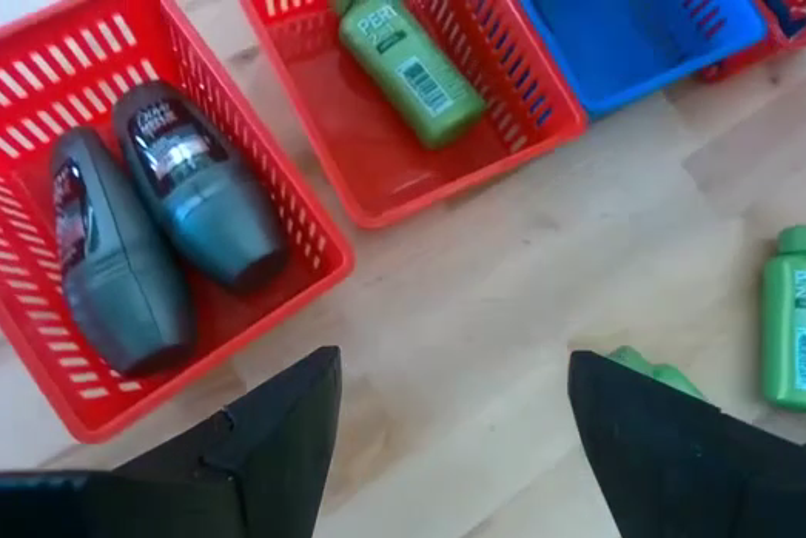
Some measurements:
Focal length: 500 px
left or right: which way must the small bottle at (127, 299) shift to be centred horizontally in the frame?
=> right
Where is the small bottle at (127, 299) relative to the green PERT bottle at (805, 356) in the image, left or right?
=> left
